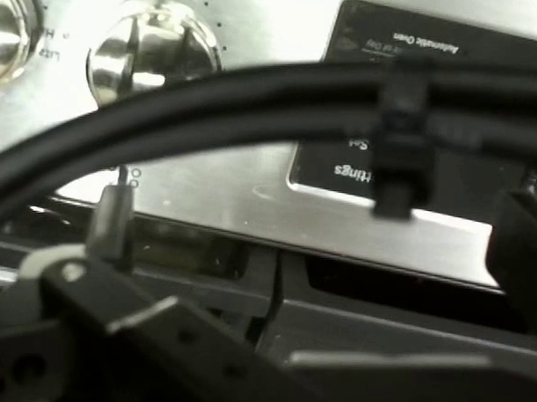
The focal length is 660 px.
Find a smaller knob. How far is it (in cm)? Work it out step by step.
Location: (154, 51)
Edges: (87, 62), (208, 27)
Apparent size = sqrt((208 - 87)^2 + (62 - 27)^2) = 126 px
Real size: about 4.6 cm
Depth = focal length * real size / apparent size = 660 * 4.6 / 126 = 24.1 cm
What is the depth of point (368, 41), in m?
0.254
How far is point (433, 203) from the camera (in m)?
0.277
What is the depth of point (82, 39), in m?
0.257
